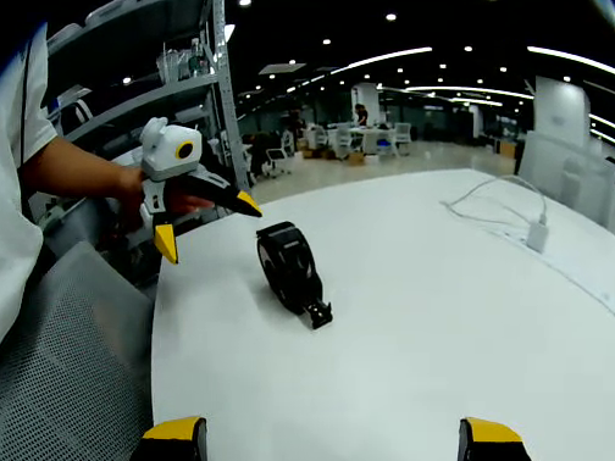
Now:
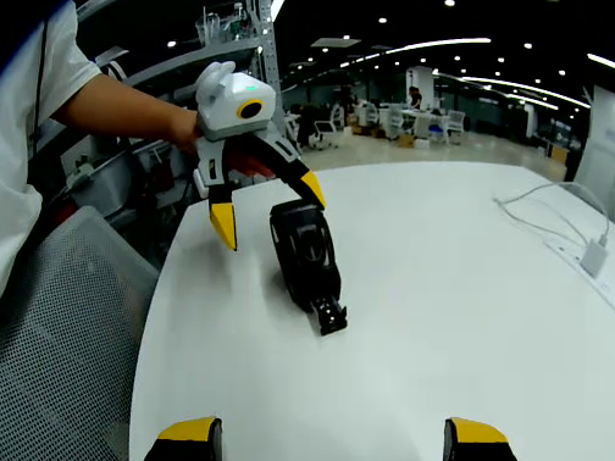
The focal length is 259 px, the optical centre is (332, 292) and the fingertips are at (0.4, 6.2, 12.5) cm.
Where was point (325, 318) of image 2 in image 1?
[314, 315]
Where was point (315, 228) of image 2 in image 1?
[298, 244]
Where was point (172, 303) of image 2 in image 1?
[174, 321]
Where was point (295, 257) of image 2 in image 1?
[286, 267]
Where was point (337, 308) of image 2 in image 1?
[323, 305]
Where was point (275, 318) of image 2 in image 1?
[269, 321]
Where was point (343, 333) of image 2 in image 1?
[330, 326]
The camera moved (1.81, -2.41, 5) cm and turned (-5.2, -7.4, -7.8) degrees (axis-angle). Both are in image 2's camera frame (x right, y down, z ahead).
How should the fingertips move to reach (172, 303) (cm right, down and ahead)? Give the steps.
Same point in image 1: (174, 321)
Lens distortion: significant, but it mostly cancels in the depth
Without the rotation = (174, 321) rotated by (5.2, 7.4, 7.8) degrees = (216, 278)
Shift in x = 216 - 172 = 44 px
Pixels from centre = 216 - 332 = -116 px
Depth = (focal length * move right - pixels from centre * move ahead) / shift = (259 * 1.81 - (-116) * 5) / 44 = (468.79 - (-580)) / 44 = 1048.79 / 44 = 23.8 cm
Right of the camera ≈ -17.0 cm
Down from the camera ≈ 1.2 cm
Offset = (right, down, depth) - fingertips = (-17.0, 1.2, 23.8) - (0.4, 6.2, 12.5) = (-17.4, -5.0, 11.3) cm
Between the fingers? no
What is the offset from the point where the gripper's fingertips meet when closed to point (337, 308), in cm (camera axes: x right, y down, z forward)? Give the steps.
Same point in image 1: (323, 305)
Lens distortion: small
Without the rotation = (323, 305) rotated by (5.2, 7.4, 7.8) degrees = (356, 282)
Shift in y = 282 - 308 = -26 px
Pixels from centre = 282 - 292 = -10 px
Depth = (focal length * move down - pixels from centre * move ahead) / shift = (259 * (-2.41) - (-10) * 5) / (-26) = (-624.19 - (-50)) / (-26) = -574.19 / (-26) = 22.1 cm
Right of the camera = (x - centre x) * depth / focal length = (337 - 332) * 22.1 / 259 = 0.4 cm
Down from the camera = (y - centre y) * depth / focal length = (308 - 292) * 22.1 / 259 = 1.4 cm
Offset = (right, down, depth) - fingertips = (0.4, 1.4, 22.1) - (0.4, 6.2, 12.5) = (0.0, -4.8, 9.6) cm
Between the fingers? no
